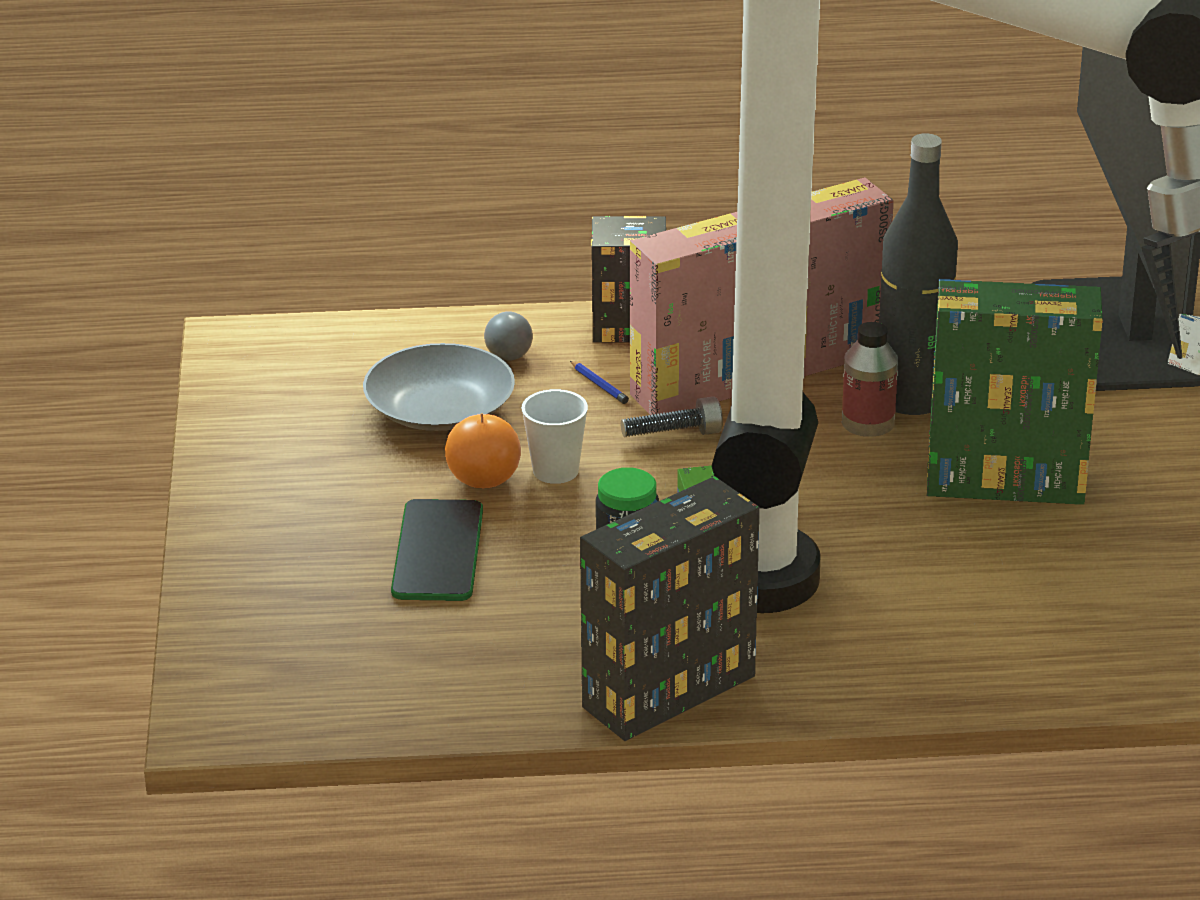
The bowl at (438, 385) is at a depth of 11 ft.
Of the box at (668, 607) and the bottle at (870, 383), the lower depth value goes to the box.
Measured from the camera, the closer of the surface at (593, 266) and the surface at (651, 538) is the surface at (651, 538).
In camera coordinates, the surface at (491, 355) has a depth of 11 ft.
Relative to the camera, the phone at (437, 550) sits at a depth of 10 ft.
